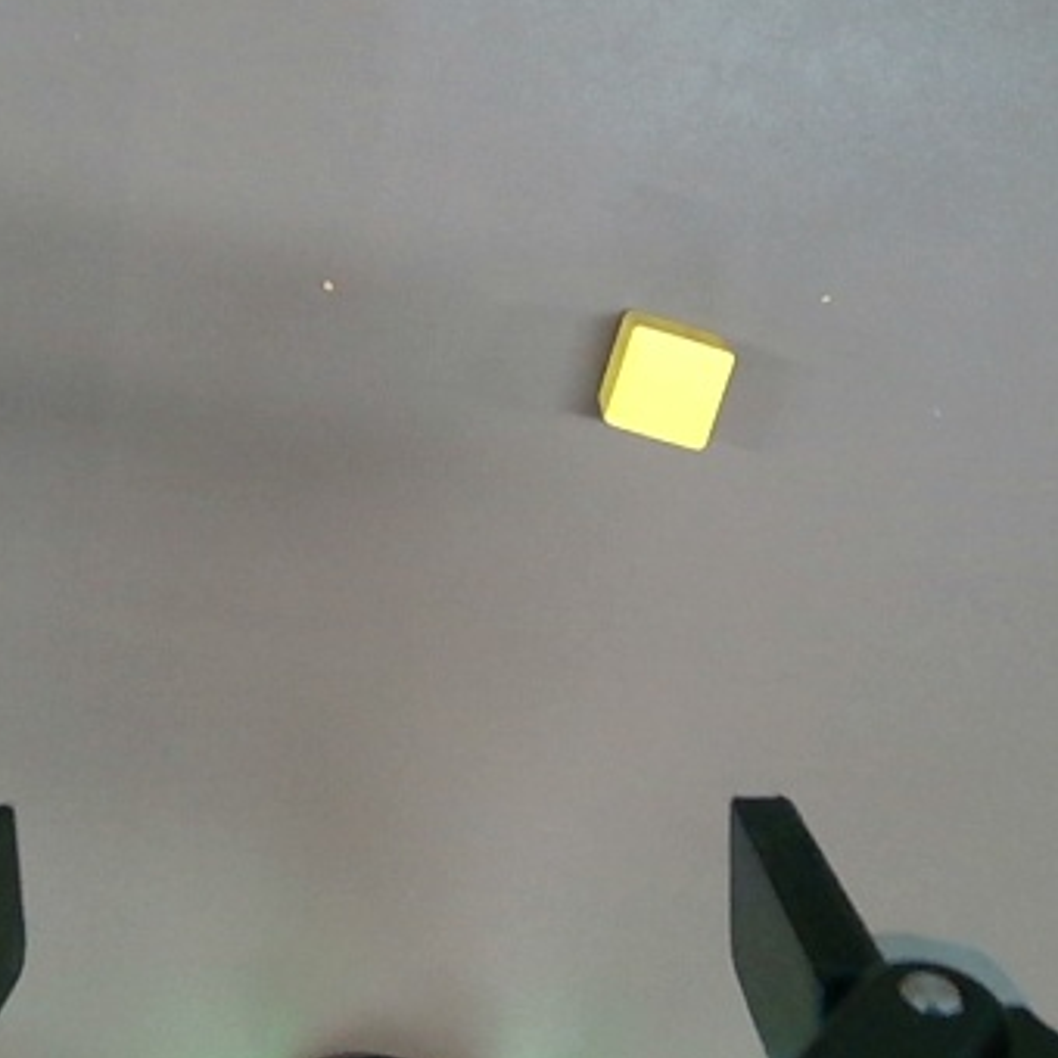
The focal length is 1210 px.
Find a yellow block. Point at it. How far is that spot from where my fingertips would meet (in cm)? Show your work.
Where the fingertips would meet: at (376, 823), depth ~ 16.4 cm
Yellow block: at (667, 371), depth ~ 56.1 cm
Ahead = object depth - fingertip depth = 56.1 - 16.4 = 39.7 cm
Right of the fingertips ~ 10.9 cm
Down from the fingertips ~ -6.6 cm
Straight-line distance = sqrt(ahead**2 + right**2 + down**2) = sqrt(39.7**2 + 10.9**2 + (-6.6)**2) = 41.7 cm
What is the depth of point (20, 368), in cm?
63.0
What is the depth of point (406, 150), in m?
0.59
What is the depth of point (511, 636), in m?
0.65
